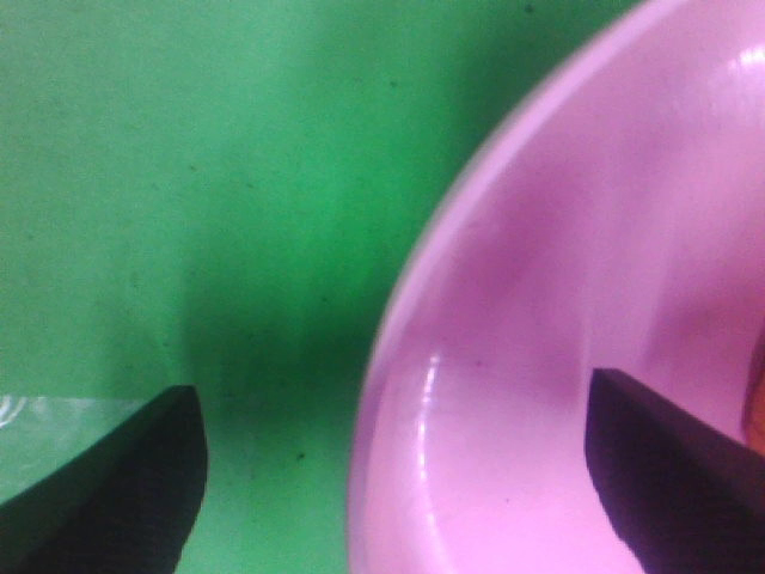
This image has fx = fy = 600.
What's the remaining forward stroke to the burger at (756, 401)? Around 0.6 in forward.
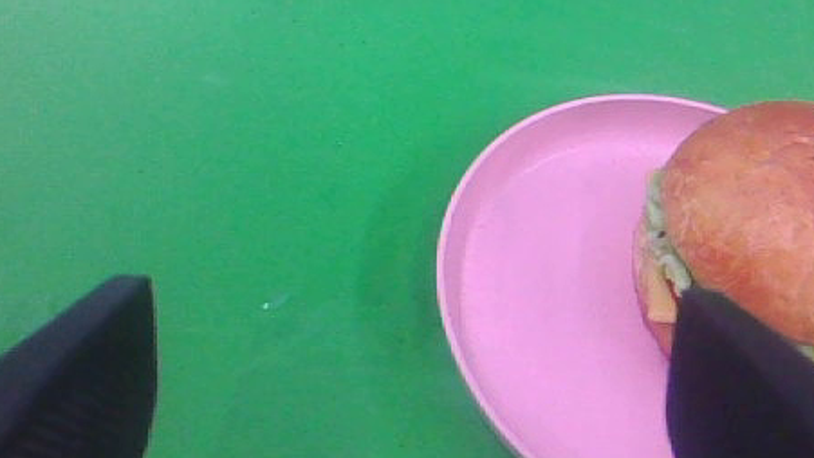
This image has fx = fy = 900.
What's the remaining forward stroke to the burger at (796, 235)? Around 6.1 in forward.
